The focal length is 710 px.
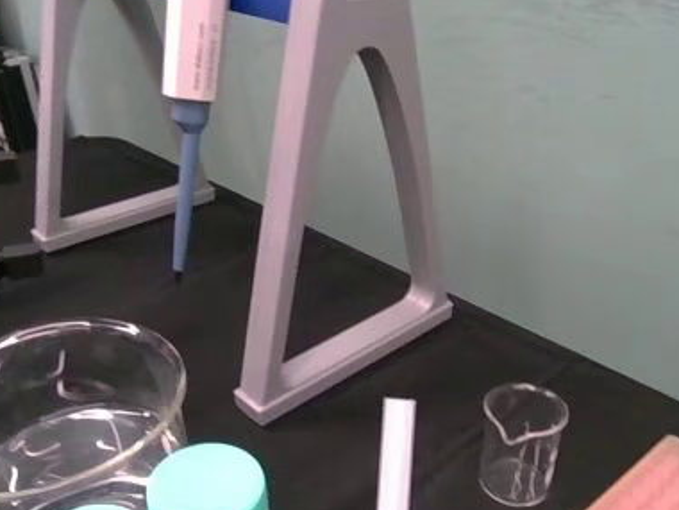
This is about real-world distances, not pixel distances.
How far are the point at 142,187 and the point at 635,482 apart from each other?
0.536m

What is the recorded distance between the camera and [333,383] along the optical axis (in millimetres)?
420

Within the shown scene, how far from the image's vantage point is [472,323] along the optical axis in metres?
0.479

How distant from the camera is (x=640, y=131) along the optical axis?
644mm

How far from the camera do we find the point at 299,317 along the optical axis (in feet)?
1.606

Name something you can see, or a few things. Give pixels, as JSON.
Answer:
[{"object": "small empty beaker", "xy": [528, 442]}]

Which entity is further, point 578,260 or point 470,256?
point 470,256

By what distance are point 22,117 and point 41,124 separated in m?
1.073

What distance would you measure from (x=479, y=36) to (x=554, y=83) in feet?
0.313

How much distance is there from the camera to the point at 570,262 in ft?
2.450

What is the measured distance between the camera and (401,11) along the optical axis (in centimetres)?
35.5

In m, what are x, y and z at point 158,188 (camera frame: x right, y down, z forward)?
(-0.175, -0.063, 0.684)

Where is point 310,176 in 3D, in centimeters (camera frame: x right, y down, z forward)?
(-1.5, -3.8, 35.2)

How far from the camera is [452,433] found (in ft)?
1.270

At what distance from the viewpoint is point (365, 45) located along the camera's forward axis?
34.7 cm

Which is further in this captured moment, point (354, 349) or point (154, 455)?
point (354, 349)

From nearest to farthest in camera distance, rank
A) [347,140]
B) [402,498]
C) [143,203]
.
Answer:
1. [402,498]
2. [143,203]
3. [347,140]

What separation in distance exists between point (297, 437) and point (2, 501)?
20.4 centimetres
